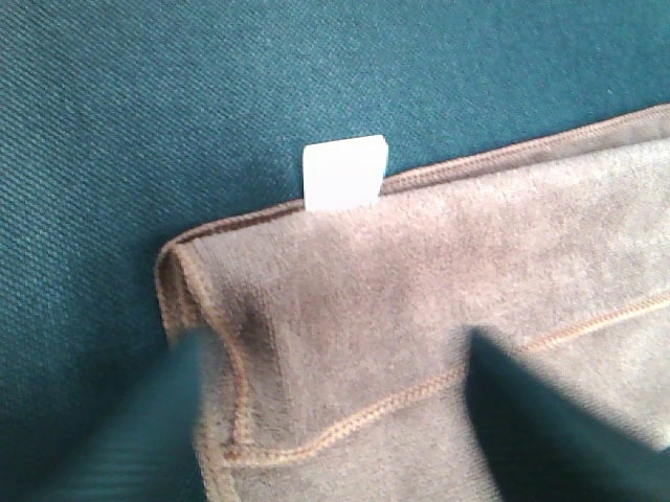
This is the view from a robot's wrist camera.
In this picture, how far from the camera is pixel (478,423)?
~10.2 centimetres.

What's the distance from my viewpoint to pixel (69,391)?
~14.6 centimetres.

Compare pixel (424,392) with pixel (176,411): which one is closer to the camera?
Pixel (176,411).

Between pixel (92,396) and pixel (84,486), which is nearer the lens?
Pixel (84,486).

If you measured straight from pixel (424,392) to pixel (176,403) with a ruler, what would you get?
~11.3 centimetres.

